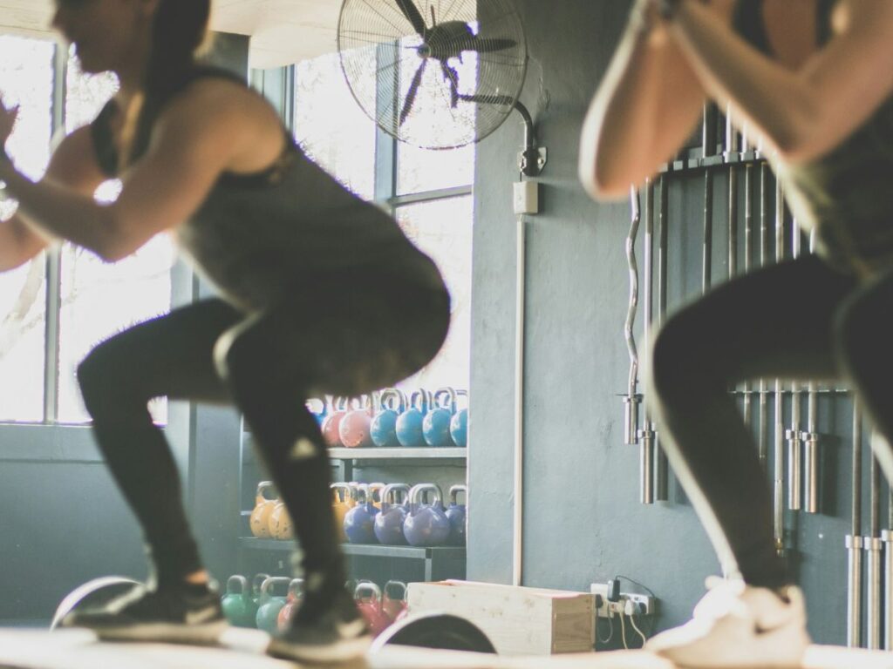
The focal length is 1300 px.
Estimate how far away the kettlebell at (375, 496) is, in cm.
689.1
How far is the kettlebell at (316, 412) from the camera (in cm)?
755.9
